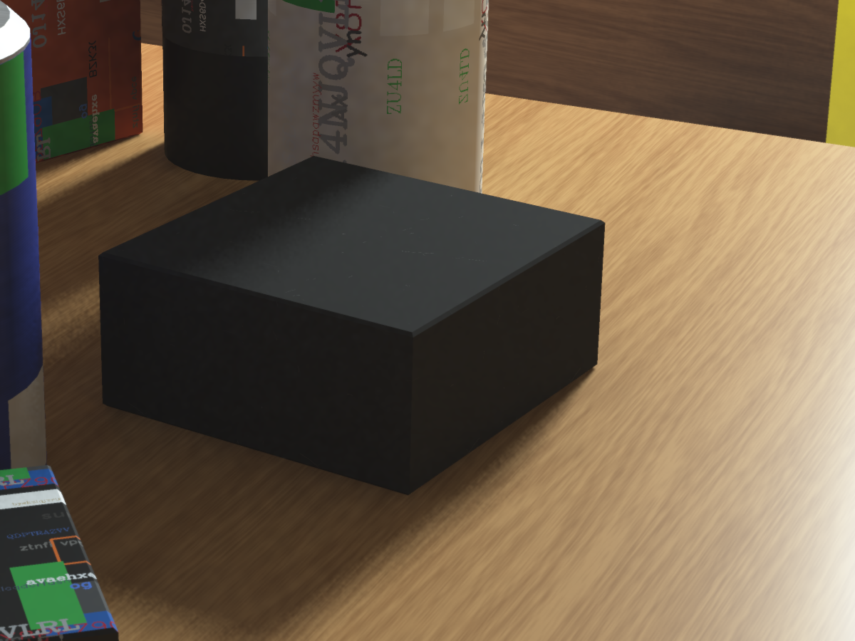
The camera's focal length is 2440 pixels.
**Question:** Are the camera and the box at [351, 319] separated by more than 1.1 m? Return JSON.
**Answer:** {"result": false}

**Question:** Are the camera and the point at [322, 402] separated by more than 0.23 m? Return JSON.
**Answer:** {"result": true}

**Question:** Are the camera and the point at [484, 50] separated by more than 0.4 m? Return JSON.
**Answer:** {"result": true}

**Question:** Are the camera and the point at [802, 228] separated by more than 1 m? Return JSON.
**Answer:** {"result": false}

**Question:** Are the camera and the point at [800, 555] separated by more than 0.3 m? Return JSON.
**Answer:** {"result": true}

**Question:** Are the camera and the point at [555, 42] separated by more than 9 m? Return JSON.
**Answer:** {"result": false}

